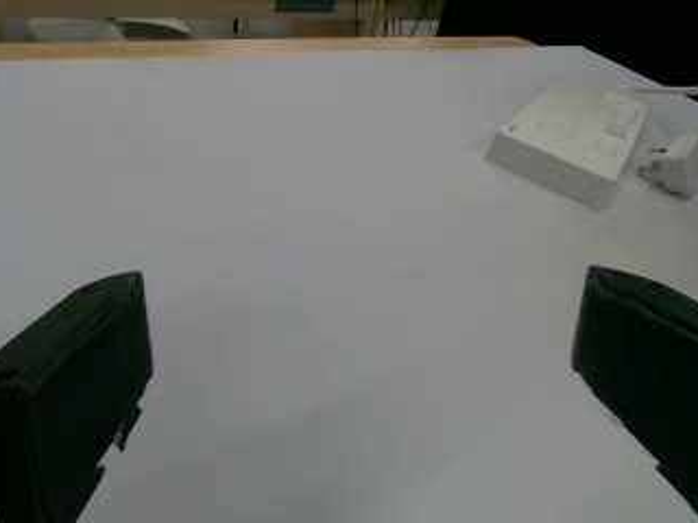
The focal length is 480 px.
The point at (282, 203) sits 277 mm from the camera.
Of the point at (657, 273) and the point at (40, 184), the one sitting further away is the point at (657, 273).
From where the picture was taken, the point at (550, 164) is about 345 mm away.
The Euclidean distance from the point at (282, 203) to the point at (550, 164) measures 196 mm.
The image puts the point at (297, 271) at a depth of 237 mm.
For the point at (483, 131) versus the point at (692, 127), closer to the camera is the point at (483, 131).
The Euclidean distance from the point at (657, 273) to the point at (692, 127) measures 306 mm.
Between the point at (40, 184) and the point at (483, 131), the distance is 331 mm.
